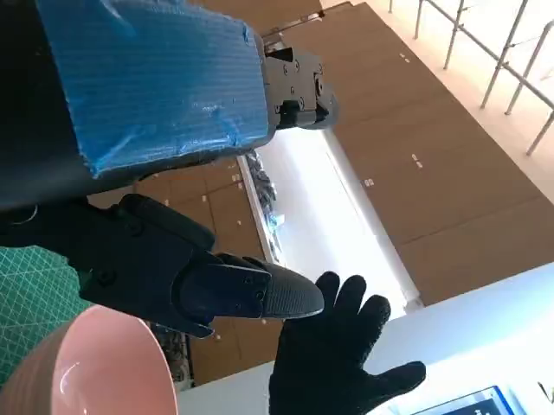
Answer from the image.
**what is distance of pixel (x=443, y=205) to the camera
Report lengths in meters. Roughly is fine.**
2.02 m

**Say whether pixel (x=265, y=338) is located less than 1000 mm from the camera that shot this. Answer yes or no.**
No

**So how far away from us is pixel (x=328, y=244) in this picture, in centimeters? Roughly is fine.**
223 cm

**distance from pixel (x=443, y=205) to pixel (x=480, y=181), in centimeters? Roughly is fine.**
27 cm

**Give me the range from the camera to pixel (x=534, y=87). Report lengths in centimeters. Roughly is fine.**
246 cm

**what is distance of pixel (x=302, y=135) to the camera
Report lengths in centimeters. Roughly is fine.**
271 cm

